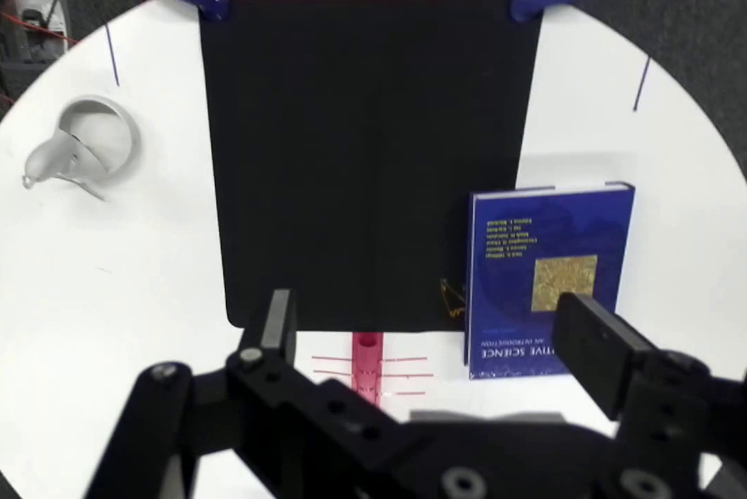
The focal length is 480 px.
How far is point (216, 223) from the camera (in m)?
0.614
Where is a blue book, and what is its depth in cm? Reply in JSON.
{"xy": [549, 233], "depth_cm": 56.4}
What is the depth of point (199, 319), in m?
0.670
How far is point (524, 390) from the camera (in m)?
0.699
